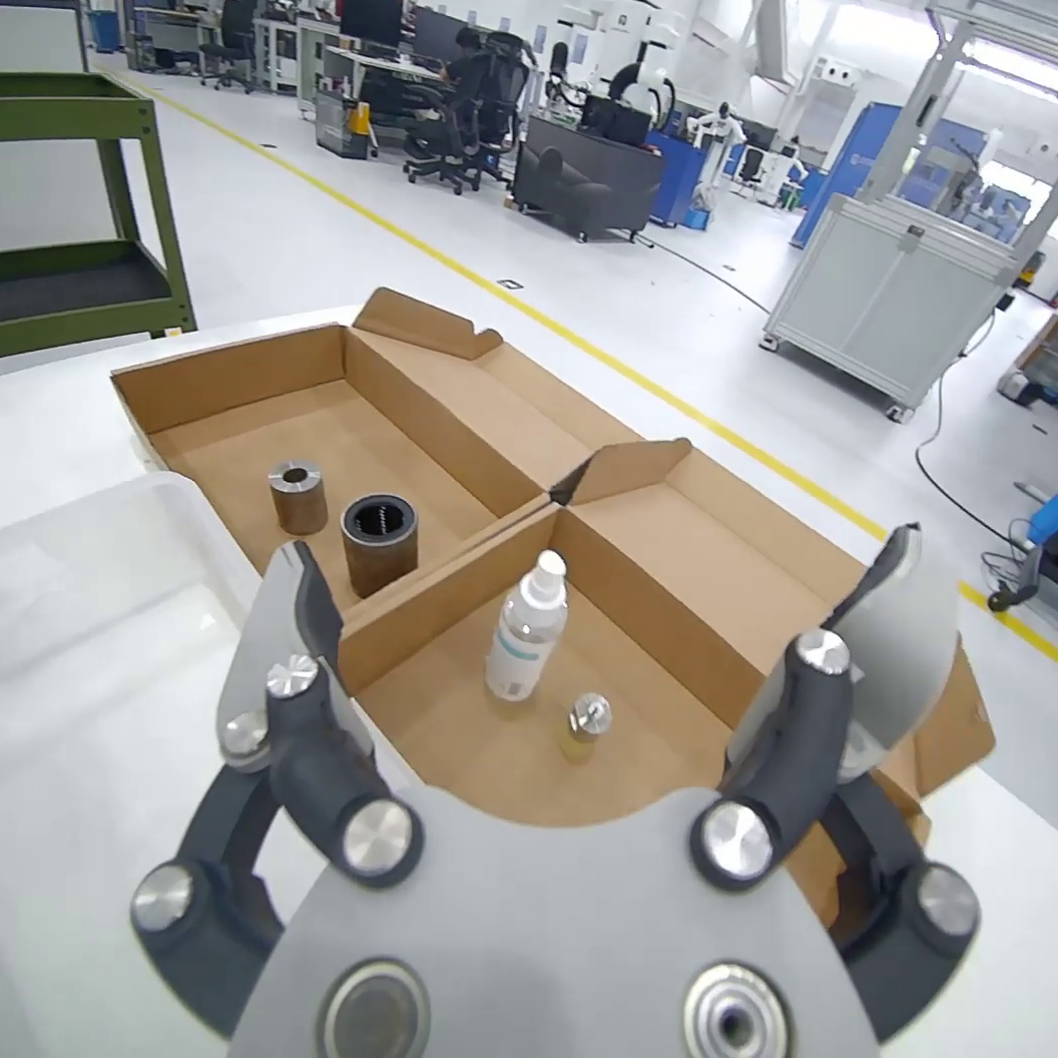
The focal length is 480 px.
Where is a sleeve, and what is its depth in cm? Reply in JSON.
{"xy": [385, 544], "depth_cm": 32.3}
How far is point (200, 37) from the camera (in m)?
3.821
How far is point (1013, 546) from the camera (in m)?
1.715
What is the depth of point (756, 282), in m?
3.682
